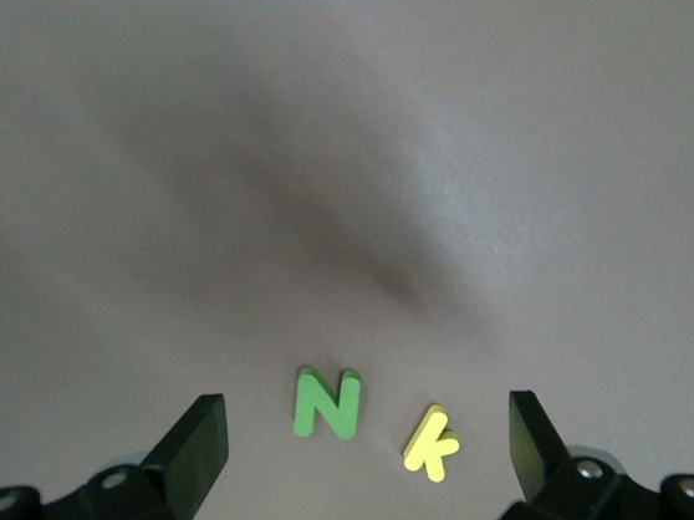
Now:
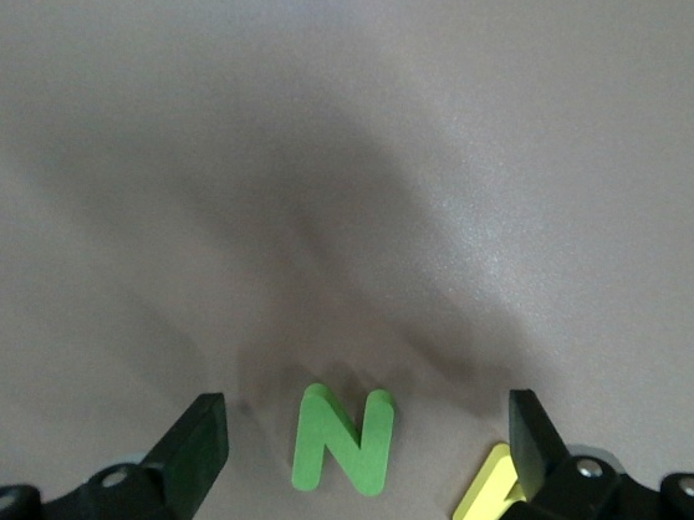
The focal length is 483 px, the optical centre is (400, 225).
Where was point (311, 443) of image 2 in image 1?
[305, 405]
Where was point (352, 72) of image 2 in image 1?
[326, 159]
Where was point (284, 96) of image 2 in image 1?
[280, 177]
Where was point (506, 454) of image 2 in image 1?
[439, 412]
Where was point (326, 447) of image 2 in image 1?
[316, 408]
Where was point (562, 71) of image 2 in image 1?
[471, 153]
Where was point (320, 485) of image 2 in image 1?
[312, 433]
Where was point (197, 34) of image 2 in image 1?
[219, 137]
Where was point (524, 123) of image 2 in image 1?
[445, 189]
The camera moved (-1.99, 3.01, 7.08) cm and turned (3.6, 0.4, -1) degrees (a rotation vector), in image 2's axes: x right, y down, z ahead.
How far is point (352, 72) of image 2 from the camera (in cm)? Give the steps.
In image 1: (326, 159)
Lens distortion: small
Corrected for the turn = (326, 159) rotated by (-3.6, -0.4, 1) degrees = (324, 188)
Shift in y = 188 − 72 = 116 px
Pixels from centre = 188 − 225 = -37 px
Depth = (focal length × move down − pixels from centre × move ahead) / shift = (483 × 3.01 − (-37) × 7.08) / 116 = (1453.83 − (-261.96)) / 116 = 1715.79 / 116 = 14.8 cm
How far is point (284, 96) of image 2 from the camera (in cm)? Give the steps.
In image 1: (280, 177)
Lens distortion: small
Corrected for the turn = (280, 177) rotated by (-3.6, -0.4, 1) degrees = (278, 205)
Shift in y = 205 − 96 = 109 px
Pixels from centre = 205 − 225 = -20 px
Depth = (focal length × move down − pixels from centre × move ahead) / shift = (483 × 3.01 − (-20) × 7.08) / 109 = (1453.83 − (-141.6)) / 109 = 1595.43 / 109 = 14.6 cm
